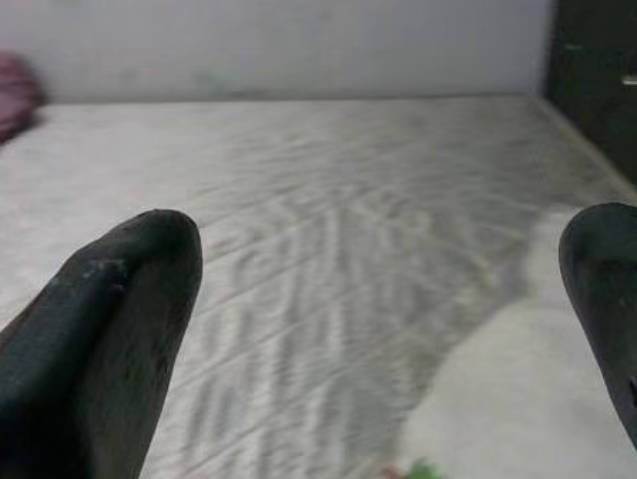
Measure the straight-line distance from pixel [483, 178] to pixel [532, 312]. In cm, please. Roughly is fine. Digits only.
56
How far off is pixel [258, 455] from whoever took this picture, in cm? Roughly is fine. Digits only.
56
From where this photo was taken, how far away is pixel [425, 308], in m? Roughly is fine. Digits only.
0.72
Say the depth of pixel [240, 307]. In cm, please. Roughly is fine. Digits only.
74
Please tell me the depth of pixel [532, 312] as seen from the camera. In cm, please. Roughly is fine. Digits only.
48
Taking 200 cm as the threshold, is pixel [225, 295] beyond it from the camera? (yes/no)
No.
